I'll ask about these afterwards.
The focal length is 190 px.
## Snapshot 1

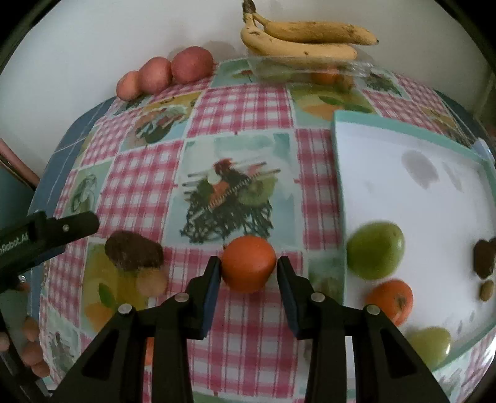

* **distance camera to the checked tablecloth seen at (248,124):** 0.193 meters
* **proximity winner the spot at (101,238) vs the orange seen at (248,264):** the orange seen at (248,264)
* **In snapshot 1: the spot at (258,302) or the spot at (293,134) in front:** the spot at (258,302)
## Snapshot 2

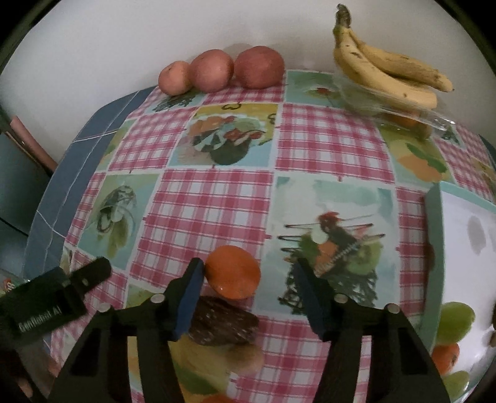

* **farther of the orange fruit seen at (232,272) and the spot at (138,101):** the spot at (138,101)
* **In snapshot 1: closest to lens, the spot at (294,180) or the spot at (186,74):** the spot at (294,180)
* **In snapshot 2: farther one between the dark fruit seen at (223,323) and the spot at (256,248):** the spot at (256,248)
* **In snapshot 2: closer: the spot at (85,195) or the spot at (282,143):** the spot at (282,143)
